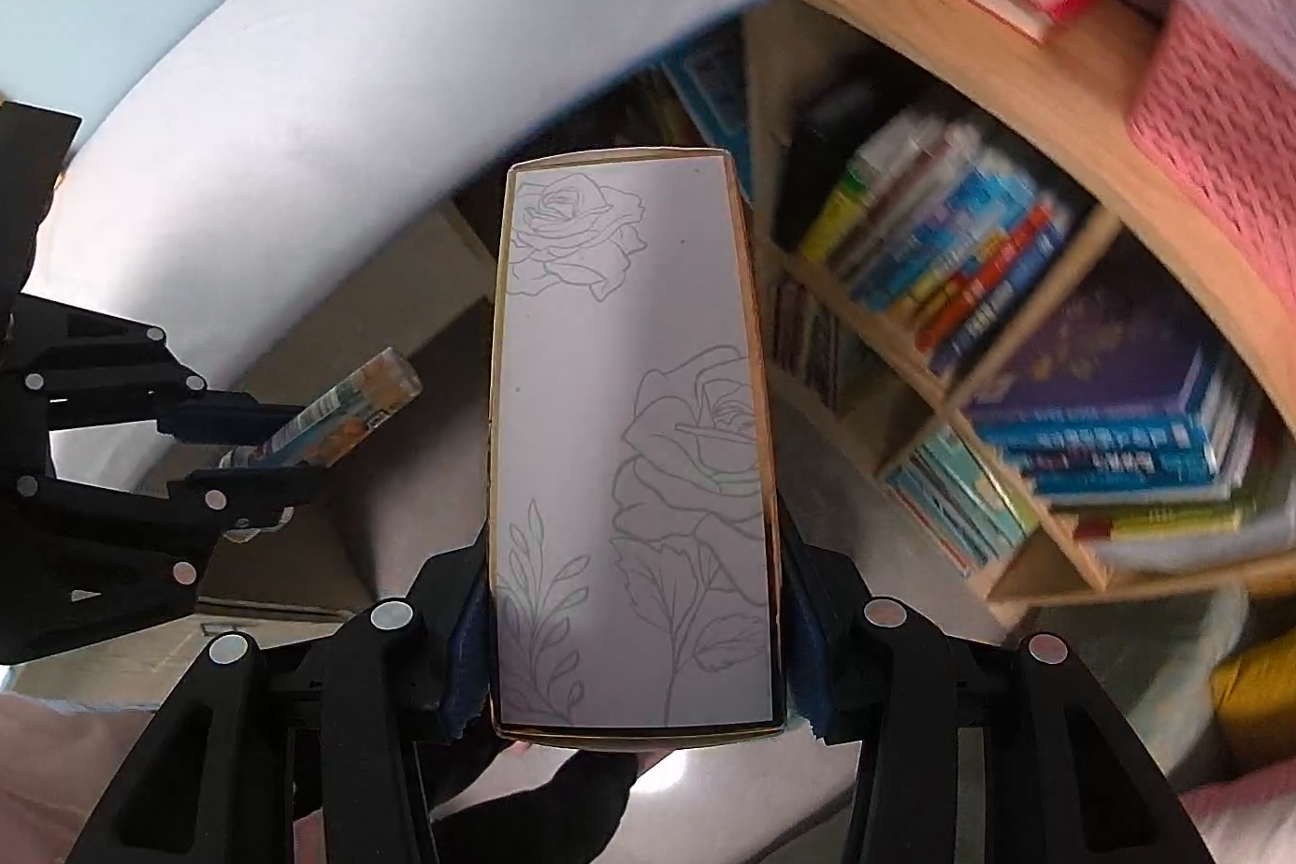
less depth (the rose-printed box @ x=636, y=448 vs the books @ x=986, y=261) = The rose-printed box.
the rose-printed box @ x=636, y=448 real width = 4.6 cm.
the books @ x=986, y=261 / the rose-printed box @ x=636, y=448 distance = 40.7 cm.
